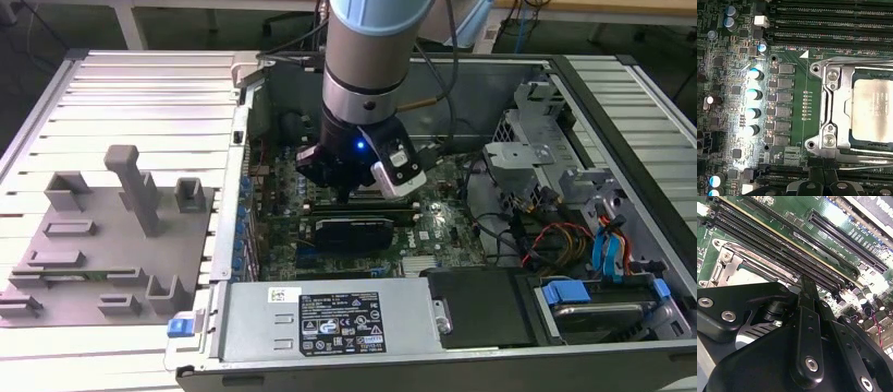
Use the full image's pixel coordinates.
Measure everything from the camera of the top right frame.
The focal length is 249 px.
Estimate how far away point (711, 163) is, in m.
0.183
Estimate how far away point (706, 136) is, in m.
0.176
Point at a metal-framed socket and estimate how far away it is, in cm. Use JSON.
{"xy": [828, 107], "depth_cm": 18.0}
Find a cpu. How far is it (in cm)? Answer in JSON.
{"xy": [881, 111], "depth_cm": 17.5}
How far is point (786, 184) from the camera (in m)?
0.174
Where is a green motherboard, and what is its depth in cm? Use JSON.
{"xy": [796, 83], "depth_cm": 18.8}
